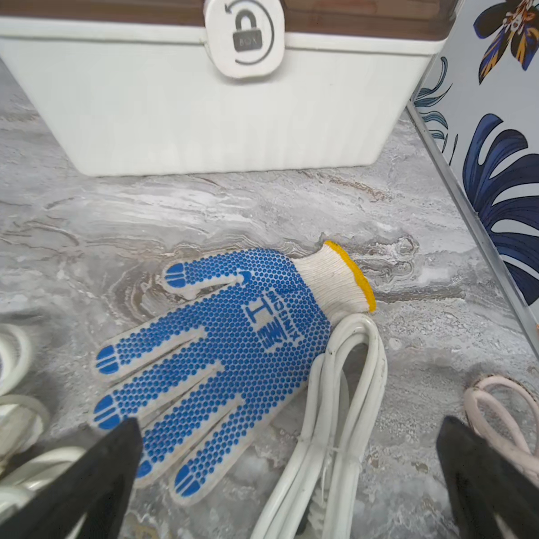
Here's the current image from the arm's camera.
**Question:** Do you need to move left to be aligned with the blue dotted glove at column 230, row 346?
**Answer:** Yep.

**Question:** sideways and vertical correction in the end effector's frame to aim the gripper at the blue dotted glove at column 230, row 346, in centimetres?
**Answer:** It's 5.1 cm left and 6.9 cm down in the gripper's frame.

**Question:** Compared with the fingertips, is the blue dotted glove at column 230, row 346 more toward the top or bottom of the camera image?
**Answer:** The blue dotted glove at column 230, row 346 is closer to the top edge than the fingertips.

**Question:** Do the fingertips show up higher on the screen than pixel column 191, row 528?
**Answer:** Yep.

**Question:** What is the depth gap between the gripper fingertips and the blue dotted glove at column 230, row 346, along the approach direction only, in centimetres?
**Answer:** It's 12.0 cm.

